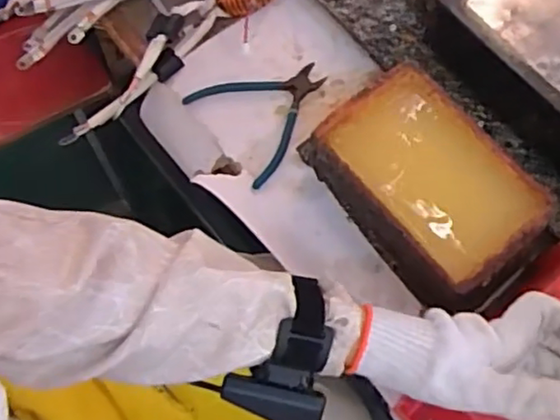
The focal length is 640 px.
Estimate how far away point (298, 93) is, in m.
0.657
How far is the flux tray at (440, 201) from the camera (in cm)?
60.7
